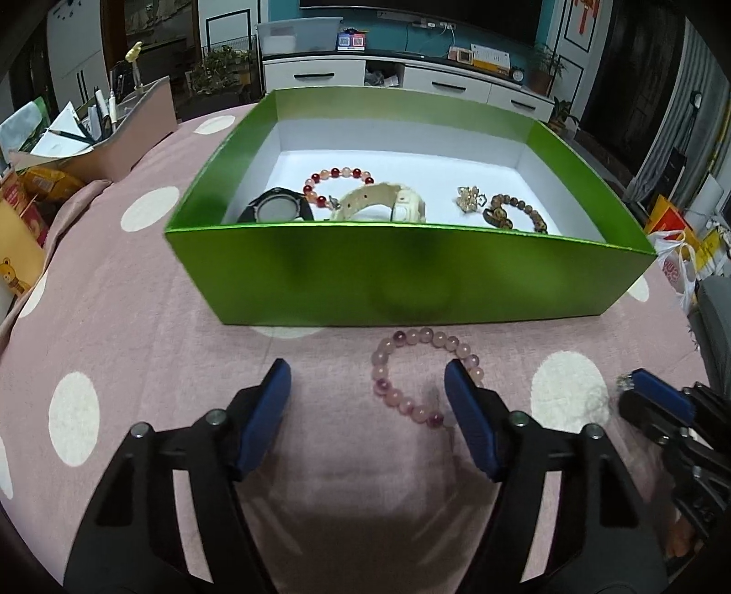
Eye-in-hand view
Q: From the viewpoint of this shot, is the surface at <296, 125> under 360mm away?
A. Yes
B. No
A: A
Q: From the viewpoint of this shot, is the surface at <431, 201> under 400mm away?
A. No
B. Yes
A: B
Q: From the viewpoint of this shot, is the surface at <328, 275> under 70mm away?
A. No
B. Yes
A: A
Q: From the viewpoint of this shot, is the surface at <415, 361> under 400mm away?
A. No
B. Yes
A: B
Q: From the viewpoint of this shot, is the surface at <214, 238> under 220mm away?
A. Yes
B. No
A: A
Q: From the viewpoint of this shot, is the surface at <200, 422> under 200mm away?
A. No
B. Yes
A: B
